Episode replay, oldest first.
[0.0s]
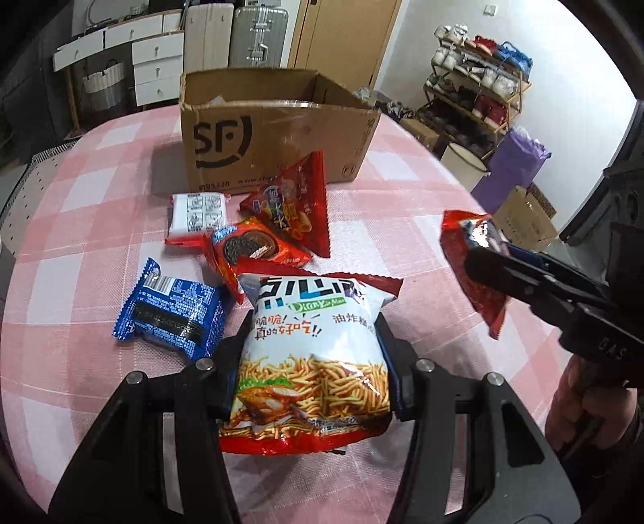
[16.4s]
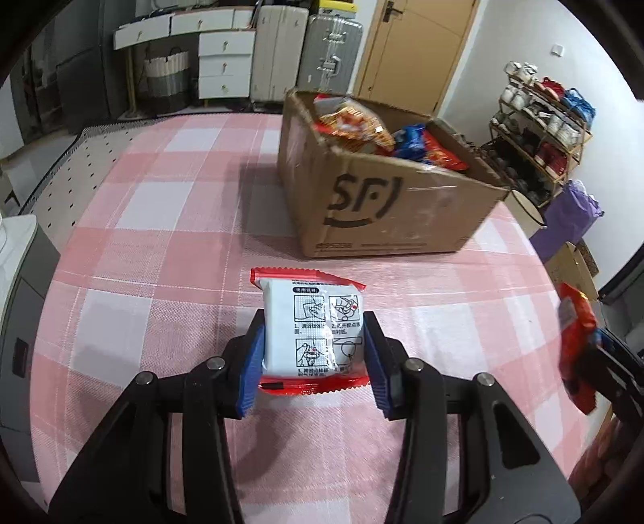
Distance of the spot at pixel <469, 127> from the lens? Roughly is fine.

2.07 m

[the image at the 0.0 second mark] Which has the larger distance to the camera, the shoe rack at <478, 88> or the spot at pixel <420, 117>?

The spot at pixel <420, 117>

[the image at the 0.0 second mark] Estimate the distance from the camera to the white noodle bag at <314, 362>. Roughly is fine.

0.08 m

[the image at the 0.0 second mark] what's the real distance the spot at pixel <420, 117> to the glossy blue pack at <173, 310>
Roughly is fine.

2.41 m

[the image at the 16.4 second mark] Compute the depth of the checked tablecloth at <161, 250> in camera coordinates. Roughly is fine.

0.22 m

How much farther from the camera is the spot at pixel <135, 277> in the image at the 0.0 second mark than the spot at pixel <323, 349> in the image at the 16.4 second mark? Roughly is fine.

0.08 m

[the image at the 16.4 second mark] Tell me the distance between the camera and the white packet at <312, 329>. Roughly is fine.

0.11 m

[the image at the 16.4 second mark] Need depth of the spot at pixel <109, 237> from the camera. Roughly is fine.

0.21 m

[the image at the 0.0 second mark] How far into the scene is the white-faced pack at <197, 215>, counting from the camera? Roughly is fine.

0.22 m

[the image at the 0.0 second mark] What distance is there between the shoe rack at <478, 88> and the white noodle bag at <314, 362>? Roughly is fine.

2.28 m

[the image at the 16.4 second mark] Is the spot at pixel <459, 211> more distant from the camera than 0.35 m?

No

